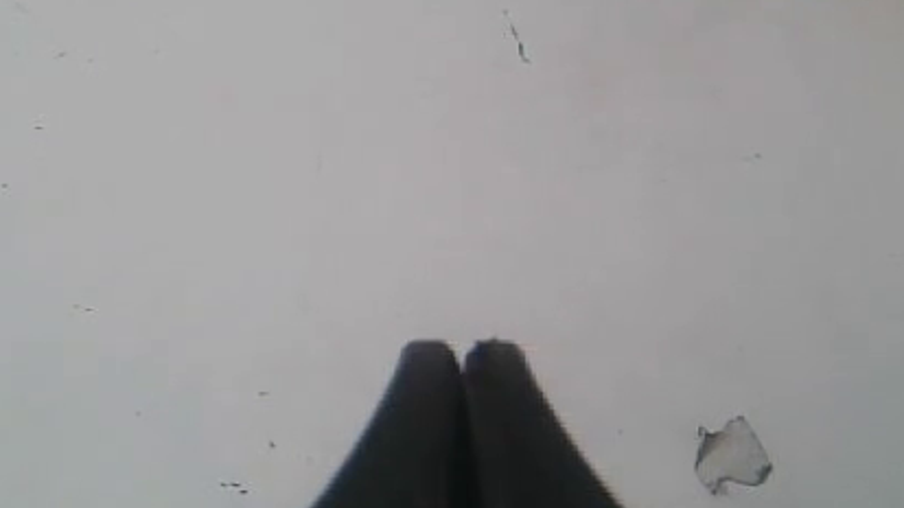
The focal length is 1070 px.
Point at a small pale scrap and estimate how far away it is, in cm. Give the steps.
Pixel: (727, 454)
Opposite edges: (694, 466), (761, 446)
Size in the image = √((761 − 694)² + (466 − 446)²) = 70 px
True size ≈ 1.9 cm
Distance from the camera = focal length × true size / size in the image = 1070 × 1.9 / 70 = 29.0 cm
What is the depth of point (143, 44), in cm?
49.3
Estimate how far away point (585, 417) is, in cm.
31.1
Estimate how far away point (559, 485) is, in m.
0.086
